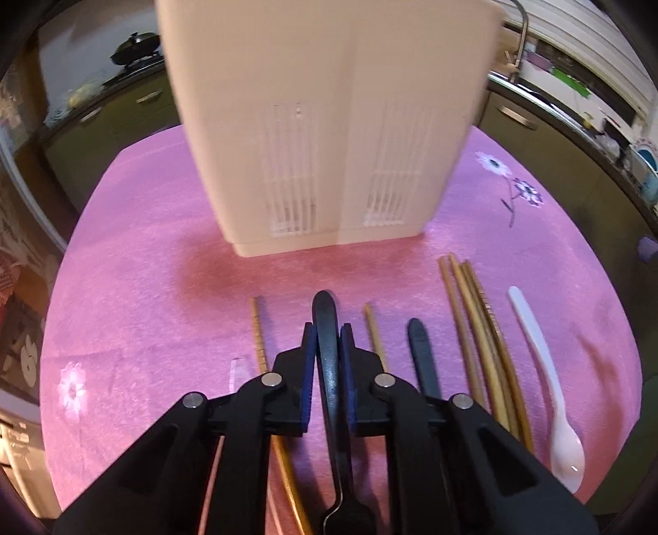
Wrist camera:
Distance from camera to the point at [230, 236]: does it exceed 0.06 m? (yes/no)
Yes.
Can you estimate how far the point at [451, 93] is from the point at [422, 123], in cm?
2.0
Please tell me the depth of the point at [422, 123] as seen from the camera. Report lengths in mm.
92
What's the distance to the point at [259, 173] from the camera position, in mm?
103
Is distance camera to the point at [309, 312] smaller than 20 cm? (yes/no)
Yes.
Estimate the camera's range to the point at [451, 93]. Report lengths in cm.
7.8
